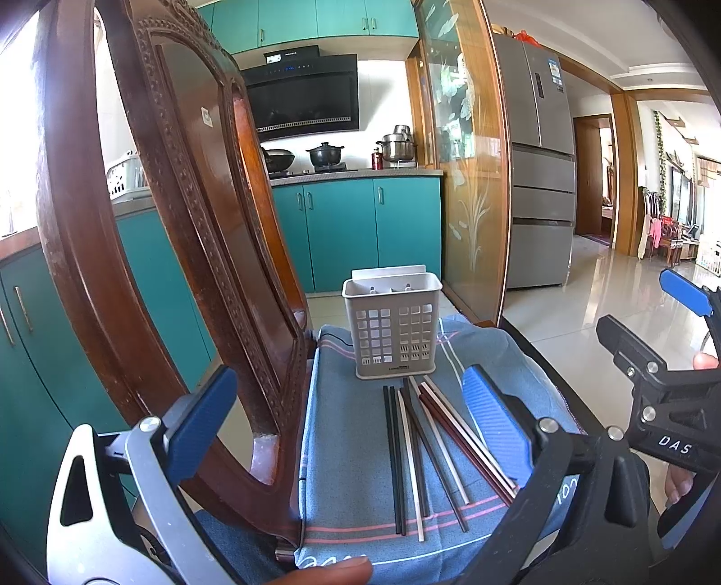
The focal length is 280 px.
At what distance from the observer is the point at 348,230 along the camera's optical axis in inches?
68.03

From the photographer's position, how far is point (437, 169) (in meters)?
1.598

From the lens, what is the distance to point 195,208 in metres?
0.212

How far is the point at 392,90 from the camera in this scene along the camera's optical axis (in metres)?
1.836

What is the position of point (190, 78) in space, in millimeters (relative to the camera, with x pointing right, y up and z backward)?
(-179, 239, -203)

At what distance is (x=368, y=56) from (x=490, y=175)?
158.4cm

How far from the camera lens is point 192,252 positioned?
0.217 metres

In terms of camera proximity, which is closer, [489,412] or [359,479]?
[489,412]

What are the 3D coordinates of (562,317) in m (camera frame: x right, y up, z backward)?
(1.356, -0.170, -1.369)

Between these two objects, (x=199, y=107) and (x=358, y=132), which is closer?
(x=199, y=107)

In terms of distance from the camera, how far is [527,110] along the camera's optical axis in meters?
1.269

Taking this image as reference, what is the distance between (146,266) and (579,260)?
3599 mm

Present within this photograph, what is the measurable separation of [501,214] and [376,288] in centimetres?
85.8

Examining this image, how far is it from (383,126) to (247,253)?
2.105 m

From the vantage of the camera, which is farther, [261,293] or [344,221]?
[344,221]

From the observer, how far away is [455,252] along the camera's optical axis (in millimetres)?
1610

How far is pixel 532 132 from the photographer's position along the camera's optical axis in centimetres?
132.8
